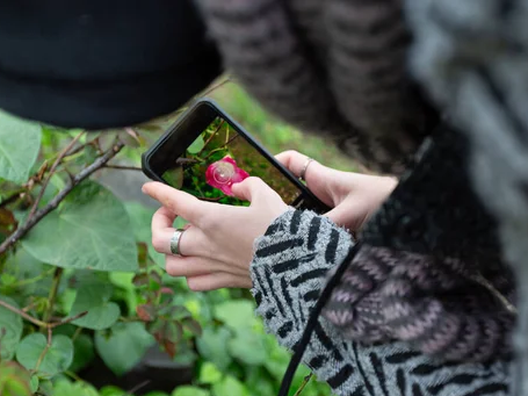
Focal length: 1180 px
Distance of the thorny branch at (35,220) from the lens? Tell me briefly.
Answer: 92.7 centimetres, roughly.
Give the depth of the smartphone at (218,160) relative to the camera. Answer in a sentence.
Answer: I'd estimate 88.5 centimetres.
What depth would a depth sensor at the camera report for the black phone case at (241,130)? Tell me briefly.
Answer: Around 88.4 centimetres.
hey which is further back, the point at (60,88) or the point at (506,112)
Answer in a sentence.
Answer: The farther one is the point at (60,88).
Along the viewing direction, how far away is the point at (225,34)? Tell me briefly.
Answer: Close to 54.2 centimetres.
